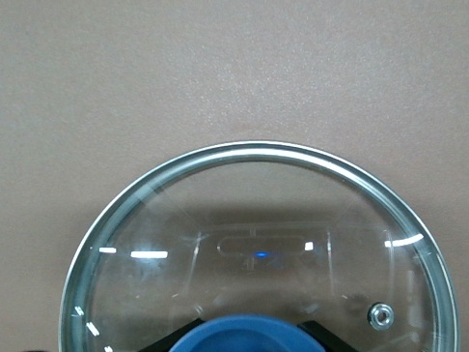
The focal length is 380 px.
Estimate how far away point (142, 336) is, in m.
0.179
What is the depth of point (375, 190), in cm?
16.9
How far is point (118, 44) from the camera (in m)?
0.159
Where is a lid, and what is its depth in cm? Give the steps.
Location: (279, 230)
Edge pixels: (76, 253), (442, 257)
Size in pixels = sqrt((442 - 76)^2 + (257 - 253)^2) = 366 px
Real size: about 16.6 cm
Depth = focal length * real size / size in pixels = 380 * 16.6 / 366 = 17.2 cm
